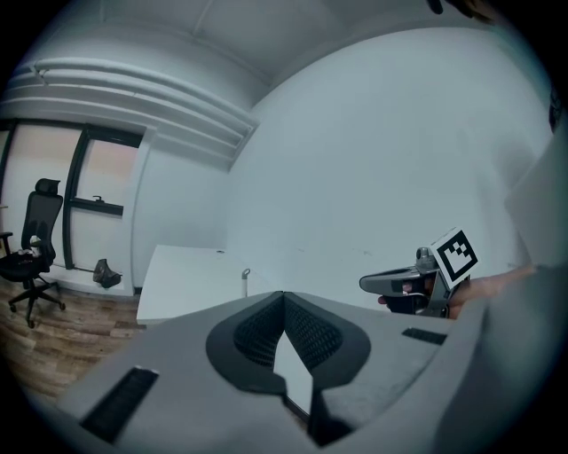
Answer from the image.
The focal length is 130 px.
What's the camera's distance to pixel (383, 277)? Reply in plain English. Looks like 18.5 cm.
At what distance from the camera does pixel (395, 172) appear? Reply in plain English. 36.2 cm, roughly.
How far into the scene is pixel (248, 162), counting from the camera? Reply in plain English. Its depth is about 118.5 cm.
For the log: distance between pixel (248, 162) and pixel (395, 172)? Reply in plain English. roughly 117.4 cm
